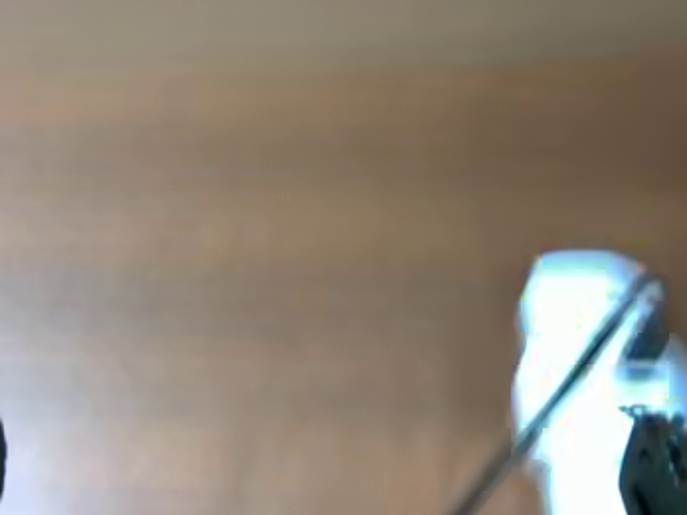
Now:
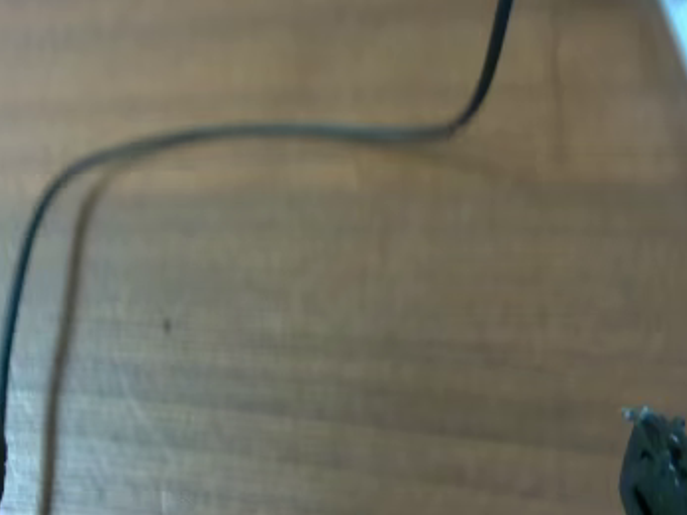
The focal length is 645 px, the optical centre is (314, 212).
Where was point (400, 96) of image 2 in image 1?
out of view
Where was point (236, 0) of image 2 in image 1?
[181, 361]
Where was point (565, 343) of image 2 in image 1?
out of view
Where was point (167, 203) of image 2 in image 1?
out of view
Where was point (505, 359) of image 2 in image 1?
out of view
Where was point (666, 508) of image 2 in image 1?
on the gripper
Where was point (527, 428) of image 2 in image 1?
out of view
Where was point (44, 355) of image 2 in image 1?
out of view
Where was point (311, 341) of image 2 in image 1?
out of view
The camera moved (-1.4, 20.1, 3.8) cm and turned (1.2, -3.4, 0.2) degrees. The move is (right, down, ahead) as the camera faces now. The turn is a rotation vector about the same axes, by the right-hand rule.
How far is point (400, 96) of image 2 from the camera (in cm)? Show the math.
In image 1: out of view, so can't triangulate
Depth: about 26.2 cm
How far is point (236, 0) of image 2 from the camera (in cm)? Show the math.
In image 1: (181, 361)
Lens distortion: small
Without the rotation = (181, 361) rotated by (-1.2, 3.4, -0.2) degrees = (220, 374)
Parallax in y = 374 - 0 = 374 px
Pixels from centre = 374 - 212 = 162 px
Depth = (focal length * move down - pixels from centre * move ahead) / parallax = (645 * 20.1 - 162 * 3.8) / 374 = (12964.5 - 615.6) / 374 = 12348.9 / 374 = 33.0 cm
